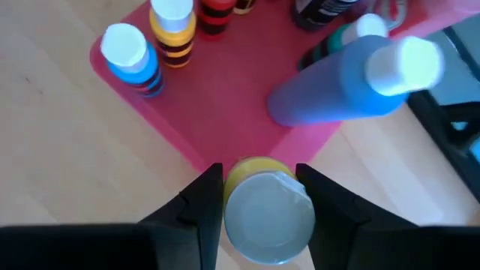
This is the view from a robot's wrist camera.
Ignoring how they appear in the image, which is smaller: the cap @ [406, 64] or the bottle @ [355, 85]?
The cap.
With respect to the bottle @ [355, 85], what is the relative position of the cap @ [406, 64] along the camera's left/right, up/down and forward/back axes?
Right 0.014 meters, up 0.006 meters, back 0.023 meters.
